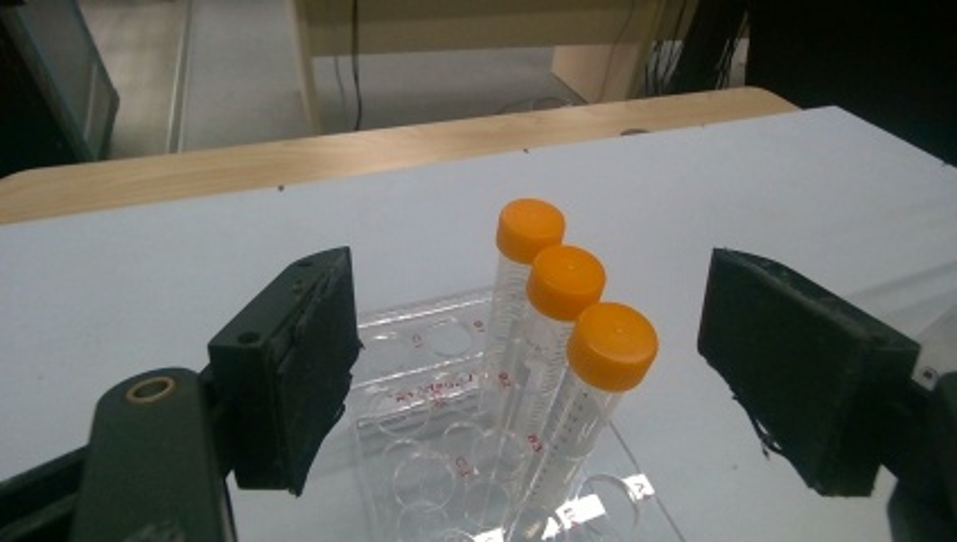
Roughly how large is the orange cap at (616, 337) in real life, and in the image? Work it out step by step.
Real span ≈ 2.2 cm
Edges: (593, 385), (631, 308)
Span in pixels = √((631 - 593)² + (385 - 308)²) = 86 px
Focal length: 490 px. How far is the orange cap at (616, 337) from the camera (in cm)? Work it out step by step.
Distance from the camera = focal length × real span / span in pixels = 490 × 2.2 / 86 = 12.5 cm
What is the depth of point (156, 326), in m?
0.256
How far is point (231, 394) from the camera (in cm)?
6.6
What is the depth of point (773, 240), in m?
0.359
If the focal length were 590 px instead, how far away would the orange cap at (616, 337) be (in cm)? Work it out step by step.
Distance from the camera = focal length × real span / span in pixels = 590 × 2.2 / 86 = 15.1 cm
